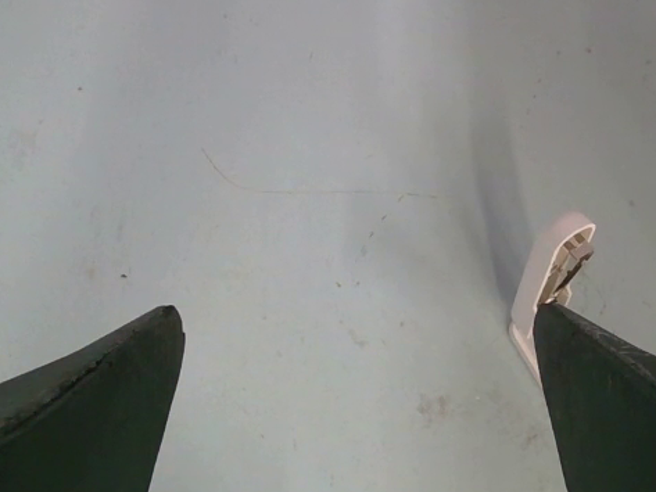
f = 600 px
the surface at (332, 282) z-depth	39cm
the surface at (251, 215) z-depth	40cm
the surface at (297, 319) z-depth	38cm
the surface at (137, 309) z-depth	37cm
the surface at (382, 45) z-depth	45cm
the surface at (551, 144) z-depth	44cm
